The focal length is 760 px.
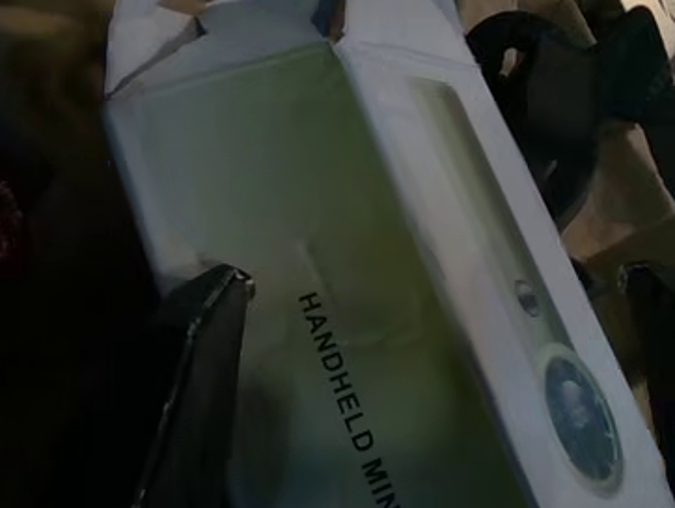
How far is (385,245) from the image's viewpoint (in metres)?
0.120

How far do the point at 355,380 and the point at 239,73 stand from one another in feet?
0.184

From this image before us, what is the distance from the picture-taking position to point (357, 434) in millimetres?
120

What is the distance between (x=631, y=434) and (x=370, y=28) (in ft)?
0.305

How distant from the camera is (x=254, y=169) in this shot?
0.128 metres

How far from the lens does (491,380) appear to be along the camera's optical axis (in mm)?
115

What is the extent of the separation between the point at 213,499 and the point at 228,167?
0.187ft

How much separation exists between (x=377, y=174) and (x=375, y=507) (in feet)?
0.166

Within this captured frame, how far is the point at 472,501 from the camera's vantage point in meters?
0.112

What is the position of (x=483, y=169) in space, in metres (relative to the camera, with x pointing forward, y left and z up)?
(0.151, -0.030, 0.017)

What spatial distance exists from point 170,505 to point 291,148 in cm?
6.9

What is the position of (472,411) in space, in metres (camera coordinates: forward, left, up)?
(0.116, -0.021, -0.024)

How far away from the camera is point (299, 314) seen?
12.0 cm

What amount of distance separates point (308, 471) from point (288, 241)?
0.118 ft

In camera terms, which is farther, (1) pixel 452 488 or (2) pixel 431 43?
(2) pixel 431 43

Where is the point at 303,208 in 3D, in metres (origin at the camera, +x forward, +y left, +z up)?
(0.126, 0.006, 0.008)

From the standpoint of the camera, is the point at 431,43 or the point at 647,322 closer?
the point at 647,322

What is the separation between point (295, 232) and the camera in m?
0.125

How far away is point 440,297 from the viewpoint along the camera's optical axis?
117 mm

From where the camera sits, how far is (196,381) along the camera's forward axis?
3.36 inches
